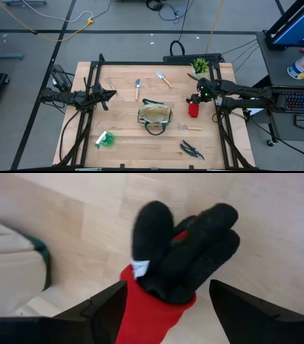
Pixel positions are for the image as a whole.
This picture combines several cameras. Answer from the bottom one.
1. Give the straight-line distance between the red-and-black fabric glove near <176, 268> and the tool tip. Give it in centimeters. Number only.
1.3
